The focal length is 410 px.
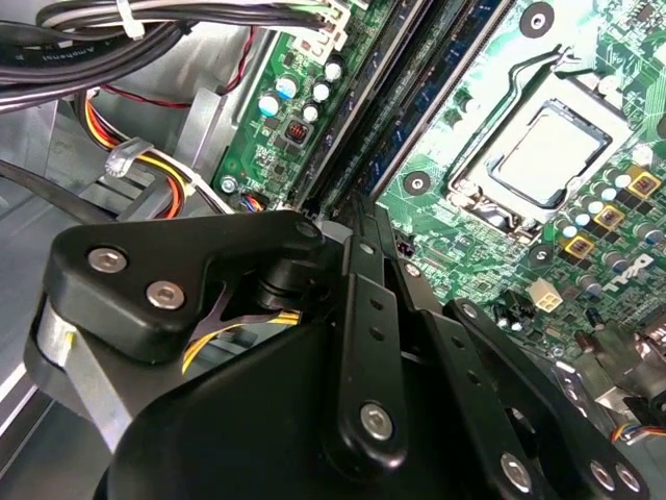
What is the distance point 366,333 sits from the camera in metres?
0.083

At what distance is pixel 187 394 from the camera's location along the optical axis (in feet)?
0.206

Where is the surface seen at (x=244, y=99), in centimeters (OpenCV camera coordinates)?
(-3.8, -6.3, 17.6)

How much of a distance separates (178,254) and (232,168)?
4.26 inches

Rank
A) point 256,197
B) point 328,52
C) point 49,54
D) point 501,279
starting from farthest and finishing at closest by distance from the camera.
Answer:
1. point 501,279
2. point 256,197
3. point 328,52
4. point 49,54

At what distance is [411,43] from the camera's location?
0.152m

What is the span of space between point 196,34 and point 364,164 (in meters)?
0.088

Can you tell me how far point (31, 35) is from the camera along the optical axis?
102 millimetres

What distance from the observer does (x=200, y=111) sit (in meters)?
0.177

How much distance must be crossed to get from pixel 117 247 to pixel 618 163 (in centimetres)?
19.4

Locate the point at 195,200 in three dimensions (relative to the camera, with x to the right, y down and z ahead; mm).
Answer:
(-68, -23, 204)

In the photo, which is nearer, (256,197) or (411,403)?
(411,403)

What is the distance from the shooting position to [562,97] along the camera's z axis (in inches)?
6.28

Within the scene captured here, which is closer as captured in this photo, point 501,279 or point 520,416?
point 520,416

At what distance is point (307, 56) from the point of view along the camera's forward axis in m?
0.153

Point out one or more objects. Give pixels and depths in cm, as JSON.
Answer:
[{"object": "motherboard", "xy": [583, 240], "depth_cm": 19.0}]

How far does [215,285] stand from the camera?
3.75 inches

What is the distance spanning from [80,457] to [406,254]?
17.0cm
